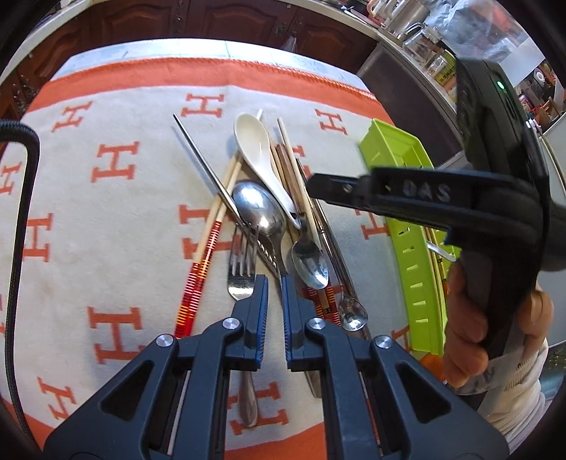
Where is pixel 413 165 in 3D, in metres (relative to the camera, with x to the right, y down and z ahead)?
(0.224, -0.093, 0.300)

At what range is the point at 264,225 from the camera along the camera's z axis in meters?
0.173

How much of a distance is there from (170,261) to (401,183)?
0.154 meters

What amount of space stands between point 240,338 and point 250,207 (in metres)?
0.115

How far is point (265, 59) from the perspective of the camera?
31.0 centimetres

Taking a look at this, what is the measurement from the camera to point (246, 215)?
6.76 inches

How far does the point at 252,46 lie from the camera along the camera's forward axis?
32.3 centimetres

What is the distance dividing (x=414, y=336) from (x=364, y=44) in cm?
102.3

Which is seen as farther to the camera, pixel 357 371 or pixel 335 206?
pixel 335 206

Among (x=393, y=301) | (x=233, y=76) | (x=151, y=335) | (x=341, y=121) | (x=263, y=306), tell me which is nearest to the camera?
(x=263, y=306)

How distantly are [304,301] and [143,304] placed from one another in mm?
115

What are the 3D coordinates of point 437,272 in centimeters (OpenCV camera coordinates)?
(22.4, 7.3, 23.9)

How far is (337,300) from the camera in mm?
179

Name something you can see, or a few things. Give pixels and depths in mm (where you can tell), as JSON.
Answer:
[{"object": "large metal spoon", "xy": [258, 209], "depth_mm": 176}, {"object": "metal chopstick", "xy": [198, 155], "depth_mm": 178}, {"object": "green tray", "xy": [414, 255], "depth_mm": 199}, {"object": "black cable", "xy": [21, 212]}, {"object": "cluttered counter", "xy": [424, 38]}, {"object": "white ceramic spoon", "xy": [253, 149], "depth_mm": 197}]

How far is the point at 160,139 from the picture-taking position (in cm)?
18.0

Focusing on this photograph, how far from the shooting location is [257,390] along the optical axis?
0.128 meters

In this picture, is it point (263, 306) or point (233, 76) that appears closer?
point (263, 306)

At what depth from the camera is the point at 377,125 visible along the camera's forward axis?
9.97 inches
